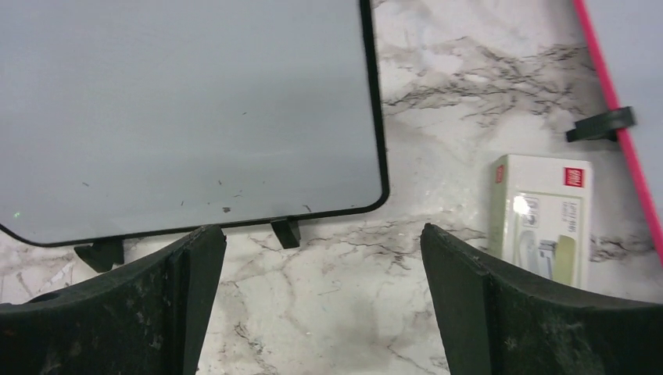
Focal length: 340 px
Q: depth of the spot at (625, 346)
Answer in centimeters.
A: roughly 4.8 cm
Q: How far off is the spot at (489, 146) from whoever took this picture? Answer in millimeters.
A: roughly 265 mm
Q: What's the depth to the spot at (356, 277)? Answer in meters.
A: roughly 0.263 m
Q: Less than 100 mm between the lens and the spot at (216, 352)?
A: no
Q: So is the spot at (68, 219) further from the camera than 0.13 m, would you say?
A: yes
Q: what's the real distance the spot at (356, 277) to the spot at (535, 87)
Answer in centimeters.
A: roughly 20.7 cm
